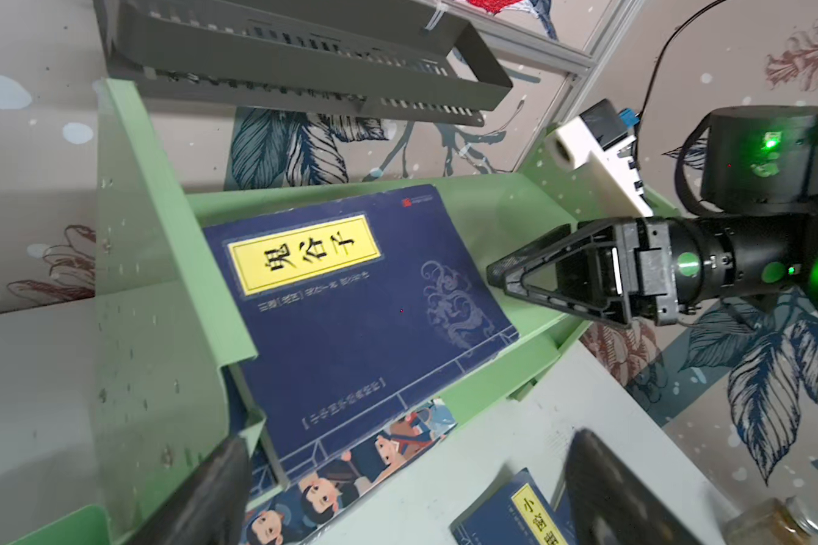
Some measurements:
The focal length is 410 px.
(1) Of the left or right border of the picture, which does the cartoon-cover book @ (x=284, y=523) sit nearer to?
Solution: Left.
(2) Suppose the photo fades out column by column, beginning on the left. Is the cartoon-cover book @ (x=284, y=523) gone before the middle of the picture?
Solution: Yes.
